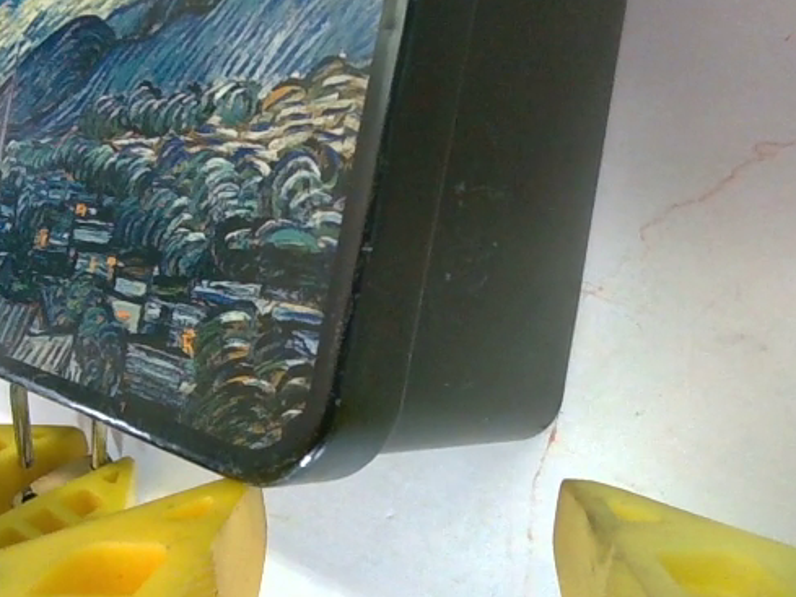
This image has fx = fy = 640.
What left-right and up-down translation of the end effector aligns it with the starry box at (x=244, y=158), leaving depth alone in inches? Answer in JSON. Positive means right and up. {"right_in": -0.9, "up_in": 1.9}
What's the forward offset of the starry box at (x=244, y=158) from the fingertips along the tool axis in inches? Answer in JSON. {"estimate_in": 0.8}
